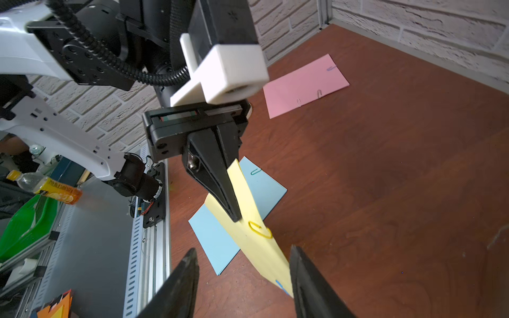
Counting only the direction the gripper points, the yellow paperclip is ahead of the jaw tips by 2.1 inches.
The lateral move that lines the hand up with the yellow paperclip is 0.1 inches to the right.
